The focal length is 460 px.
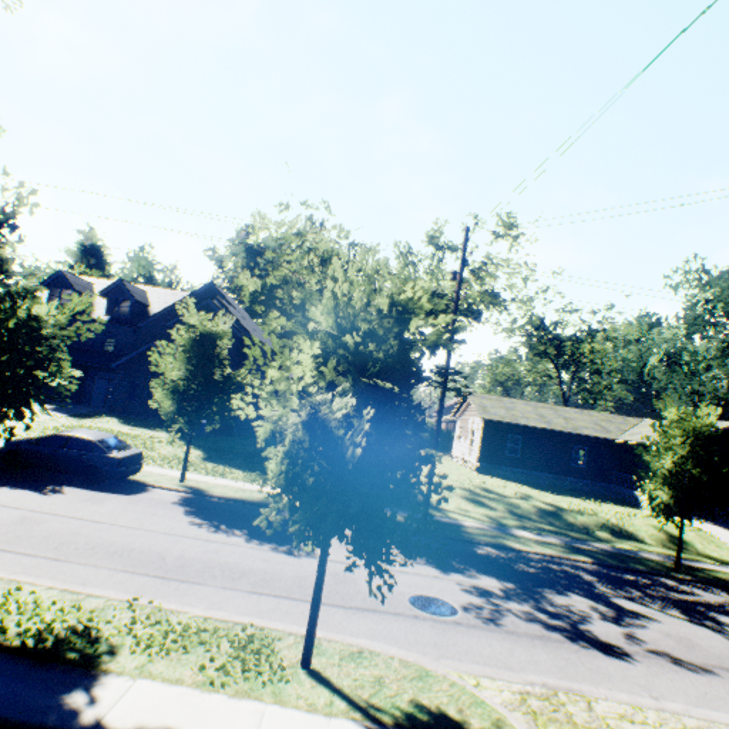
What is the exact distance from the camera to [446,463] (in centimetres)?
4005

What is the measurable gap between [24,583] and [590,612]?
1249 cm

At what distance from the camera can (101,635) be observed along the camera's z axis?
668 cm

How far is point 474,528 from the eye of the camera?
18.5 m

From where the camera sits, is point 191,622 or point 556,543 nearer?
point 191,622

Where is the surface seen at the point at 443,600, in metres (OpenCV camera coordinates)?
(1.85, 5.56, 10.64)

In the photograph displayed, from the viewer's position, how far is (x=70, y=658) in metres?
6.03

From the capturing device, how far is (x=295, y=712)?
5.78m

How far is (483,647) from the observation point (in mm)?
8644

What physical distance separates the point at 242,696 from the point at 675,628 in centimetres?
1108

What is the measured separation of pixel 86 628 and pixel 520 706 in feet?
22.0

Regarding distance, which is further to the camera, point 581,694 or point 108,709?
point 581,694

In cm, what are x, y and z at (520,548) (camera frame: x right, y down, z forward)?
(562, 671, 1652)

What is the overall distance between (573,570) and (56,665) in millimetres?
14786

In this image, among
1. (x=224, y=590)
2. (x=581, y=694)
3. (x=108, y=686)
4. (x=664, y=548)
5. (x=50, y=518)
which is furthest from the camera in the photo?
(x=664, y=548)

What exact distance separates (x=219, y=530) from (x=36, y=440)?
831 centimetres

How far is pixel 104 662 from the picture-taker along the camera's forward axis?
6.07 meters

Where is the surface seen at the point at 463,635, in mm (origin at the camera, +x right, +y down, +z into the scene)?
(1956, 5401, 8979)

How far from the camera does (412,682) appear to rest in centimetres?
691

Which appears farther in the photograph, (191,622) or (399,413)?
(191,622)

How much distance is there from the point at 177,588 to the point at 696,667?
10.7m

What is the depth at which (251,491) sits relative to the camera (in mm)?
18348

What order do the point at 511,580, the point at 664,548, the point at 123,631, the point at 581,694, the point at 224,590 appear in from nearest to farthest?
the point at 123,631
the point at 581,694
the point at 224,590
the point at 511,580
the point at 664,548
